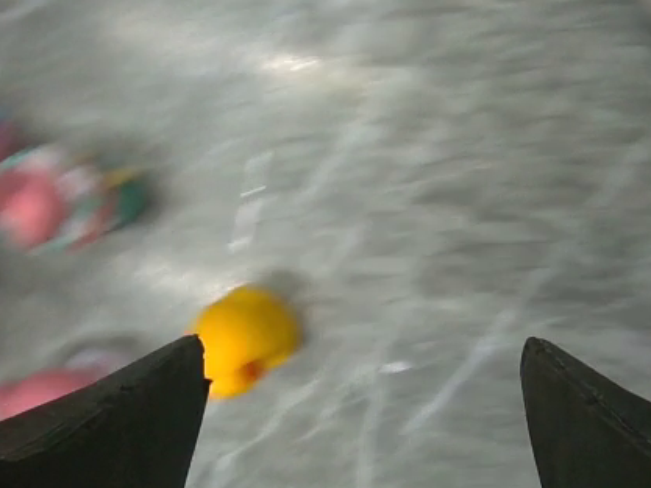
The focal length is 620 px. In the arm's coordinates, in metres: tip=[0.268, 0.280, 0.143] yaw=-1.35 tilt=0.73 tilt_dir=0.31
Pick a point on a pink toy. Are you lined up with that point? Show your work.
Pink toy: pixel (30, 388)
Going straight down, the gripper lands at: (400, 273)
Error right in the image ≈ -0.150 m
Error up in the image ≈ -0.043 m
Image right, in the arm's axes = (cos(yaw), sin(yaw)) = (cos(-1.35), sin(-1.35)) = (0.219, -0.976)
Image up, in the arm's axes = (-sin(yaw), cos(yaw)) = (0.976, 0.219)
Move = error right × image right + error up × image up = -0.150 × (0.219, -0.976) + (-0.043) × (0.976, 0.219) = (-0.075, 0.137) m
New position = tip + move = (0.268, 0.280) + (-0.075, 0.137) = (0.193, 0.417) m
Length of the move = √((-0.075)² + 0.137²) = 0.156 m
Lined up (within 0.02 m)? 0.156 ≥ 0.02, so no
